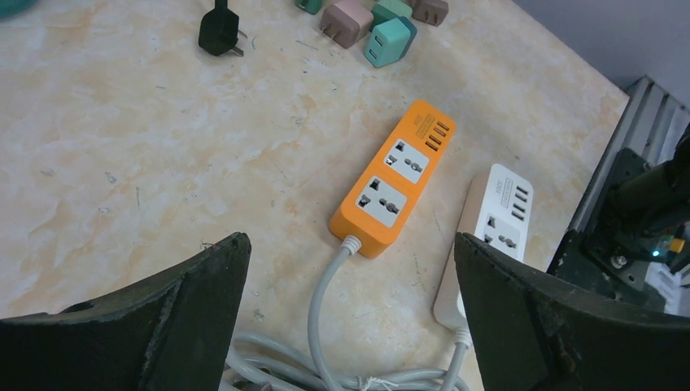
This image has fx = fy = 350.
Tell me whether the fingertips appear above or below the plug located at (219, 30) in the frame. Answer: below
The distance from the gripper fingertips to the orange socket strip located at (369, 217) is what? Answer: 11.4 centimeters
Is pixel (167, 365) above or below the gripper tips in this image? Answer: below
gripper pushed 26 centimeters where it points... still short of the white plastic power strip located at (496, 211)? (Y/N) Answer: N
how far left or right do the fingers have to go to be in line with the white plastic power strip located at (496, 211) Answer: 12.7 centimeters right
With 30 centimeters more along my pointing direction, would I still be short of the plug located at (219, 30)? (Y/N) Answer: N
